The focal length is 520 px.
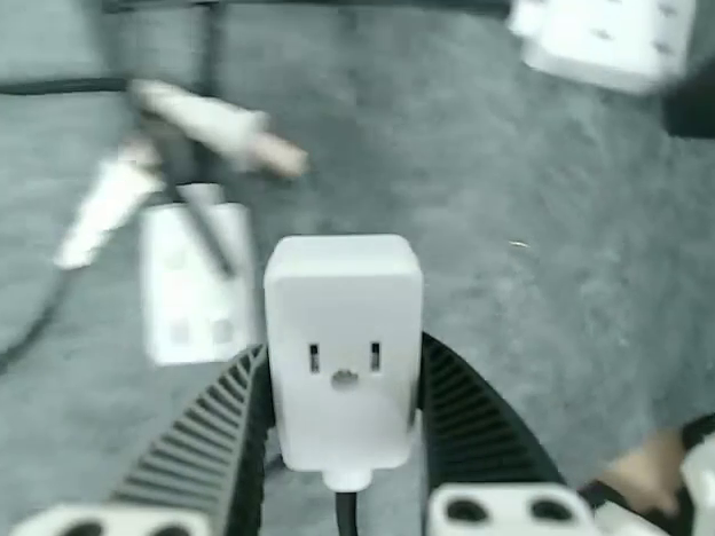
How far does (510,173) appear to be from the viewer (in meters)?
0.186

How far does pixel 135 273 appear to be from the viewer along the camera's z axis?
173mm

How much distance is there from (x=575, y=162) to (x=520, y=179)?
0.022 m

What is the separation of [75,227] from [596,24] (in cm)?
18.0

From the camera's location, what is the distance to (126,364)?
175 mm

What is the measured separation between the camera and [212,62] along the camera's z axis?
0.170m

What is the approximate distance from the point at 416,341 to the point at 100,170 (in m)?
0.123

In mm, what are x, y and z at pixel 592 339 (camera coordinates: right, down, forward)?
(89, 27, 196)

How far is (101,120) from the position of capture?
16.7cm

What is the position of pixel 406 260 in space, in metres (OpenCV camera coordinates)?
(0.010, -0.001, 0.103)

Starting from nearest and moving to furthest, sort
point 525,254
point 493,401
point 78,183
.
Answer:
point 493,401 < point 78,183 < point 525,254

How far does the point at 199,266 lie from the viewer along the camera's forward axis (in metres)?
0.166

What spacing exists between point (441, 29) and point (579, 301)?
11.0 centimetres

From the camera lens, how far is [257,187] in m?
0.175

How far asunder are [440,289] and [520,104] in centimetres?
7.1

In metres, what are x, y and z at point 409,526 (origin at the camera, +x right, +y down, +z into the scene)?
(0.019, 0.096, 0.192)

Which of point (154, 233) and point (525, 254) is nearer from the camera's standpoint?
point (154, 233)

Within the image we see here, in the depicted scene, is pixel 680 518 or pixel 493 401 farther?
pixel 680 518

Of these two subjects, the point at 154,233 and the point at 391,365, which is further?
the point at 154,233

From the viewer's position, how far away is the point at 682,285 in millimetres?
199

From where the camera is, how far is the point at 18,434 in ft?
0.564

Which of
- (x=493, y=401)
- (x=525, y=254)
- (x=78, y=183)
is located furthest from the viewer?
(x=525, y=254)

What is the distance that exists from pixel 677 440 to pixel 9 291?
24.9 cm
